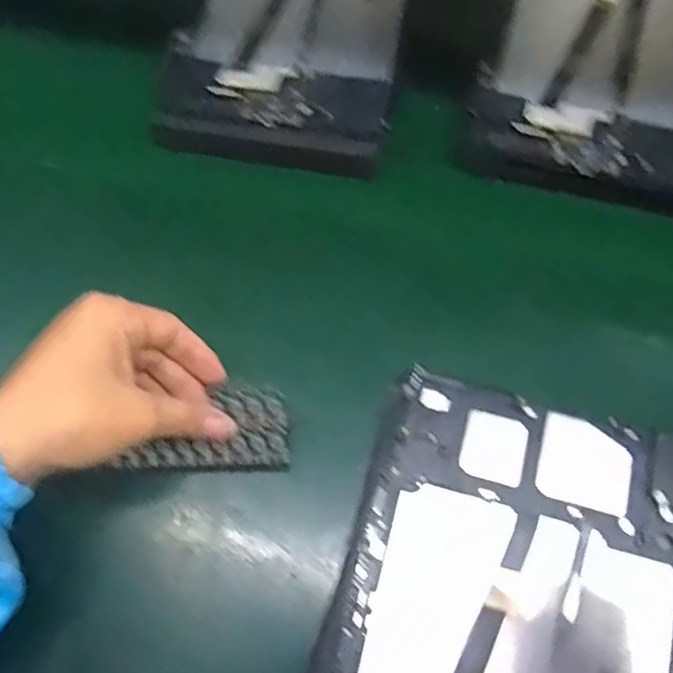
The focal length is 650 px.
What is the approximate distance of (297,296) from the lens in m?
0.66

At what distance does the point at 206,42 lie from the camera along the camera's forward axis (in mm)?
450

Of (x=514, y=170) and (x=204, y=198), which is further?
(x=204, y=198)

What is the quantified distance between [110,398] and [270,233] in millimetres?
408

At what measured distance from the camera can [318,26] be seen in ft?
1.50

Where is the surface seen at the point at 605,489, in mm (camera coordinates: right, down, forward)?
(130, 76, 320)

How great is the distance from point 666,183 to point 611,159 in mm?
45

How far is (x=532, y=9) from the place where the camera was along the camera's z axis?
1.485ft

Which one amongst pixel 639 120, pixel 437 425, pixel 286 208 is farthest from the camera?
pixel 286 208

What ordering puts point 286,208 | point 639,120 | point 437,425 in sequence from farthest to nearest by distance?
point 286,208 > point 639,120 > point 437,425

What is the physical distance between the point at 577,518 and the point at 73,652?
305 mm

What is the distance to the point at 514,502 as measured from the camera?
0.32m

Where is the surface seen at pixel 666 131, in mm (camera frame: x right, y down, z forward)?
(198, -122, 420)

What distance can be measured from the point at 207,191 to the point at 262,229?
2.58 inches

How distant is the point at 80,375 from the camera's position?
0.27 meters

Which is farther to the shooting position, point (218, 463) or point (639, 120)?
point (639, 120)

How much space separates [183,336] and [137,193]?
381 millimetres

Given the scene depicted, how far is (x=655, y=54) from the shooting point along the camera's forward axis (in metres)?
0.44

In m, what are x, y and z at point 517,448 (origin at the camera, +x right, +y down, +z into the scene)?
(0.090, 0.057, 0.328)

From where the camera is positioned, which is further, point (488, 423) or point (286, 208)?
point (286, 208)

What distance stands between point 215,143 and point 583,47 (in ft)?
0.81

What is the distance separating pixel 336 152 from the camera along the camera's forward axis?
0.42 metres

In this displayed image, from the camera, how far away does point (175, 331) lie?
0.32 m
